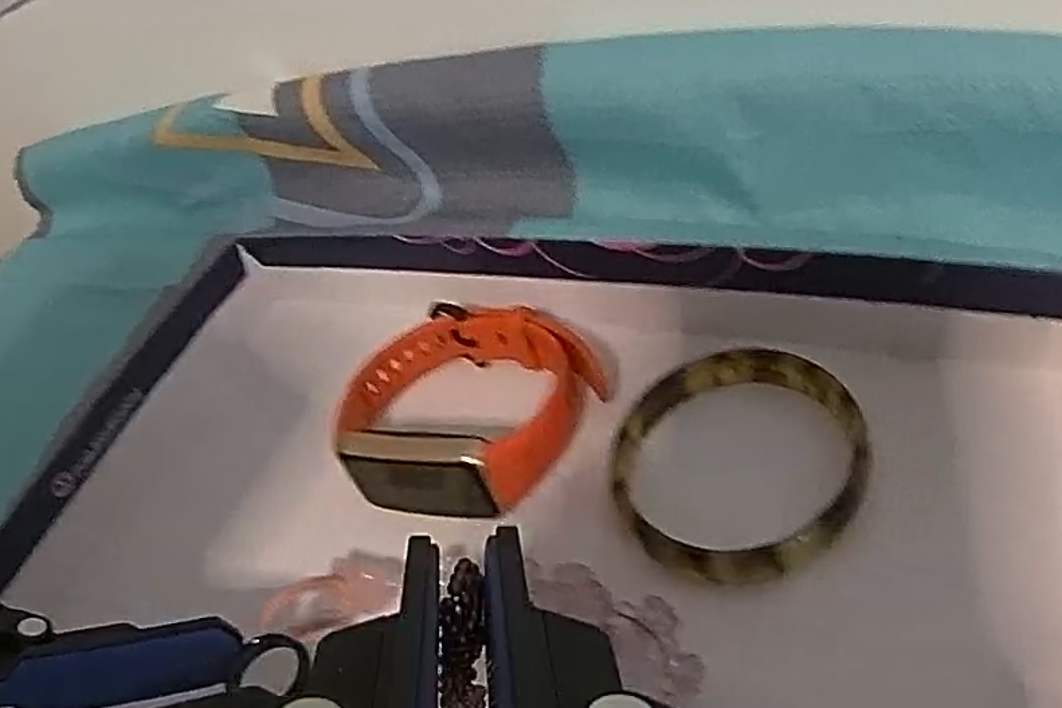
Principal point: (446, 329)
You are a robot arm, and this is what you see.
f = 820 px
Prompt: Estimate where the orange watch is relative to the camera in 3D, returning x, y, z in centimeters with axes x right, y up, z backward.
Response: (-1.3, -2.7, -19.8)

